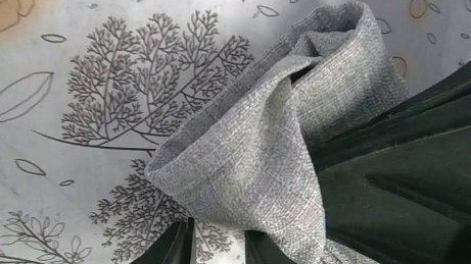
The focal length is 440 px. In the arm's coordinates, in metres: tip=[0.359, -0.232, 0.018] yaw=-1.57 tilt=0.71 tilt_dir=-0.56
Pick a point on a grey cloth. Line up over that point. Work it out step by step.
Grey cloth: at (231, 166)
Going straight down, the gripper lands at: (208, 218)
Offset right in the picture ≈ -0.003 m
Offset up in the picture ≈ 0.026 m
Picture right, in the arm's axes = (cos(yaw), sin(yaw)) = (cos(-1.57), sin(-1.57)) = (0.001, -1.000)
Picture up, in the arm's axes = (-sin(yaw), cos(yaw)) = (1.000, 0.001)
Move = offset right · picture right + offset up · picture up = -0.003 · (0.001, -1.000) + 0.026 · (1.000, 0.001) = (0.026, 0.003) m
Target = tip + move = (0.359, -0.232) + (0.026, 0.003) = (0.385, -0.229) m
Length of the move = √(0.026² + 0.003²) = 0.026 m
Lined up before moving (within 0.02 m)? 0.026 ≥ 0.02, so no
